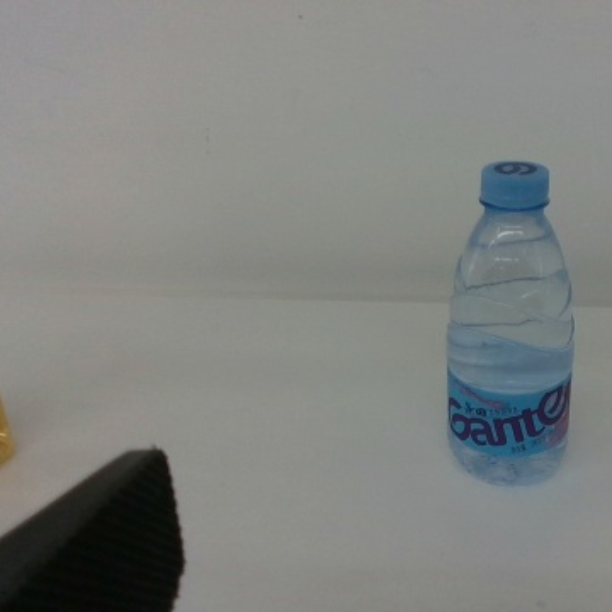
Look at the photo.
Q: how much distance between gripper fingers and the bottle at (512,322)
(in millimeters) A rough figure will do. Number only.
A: 233
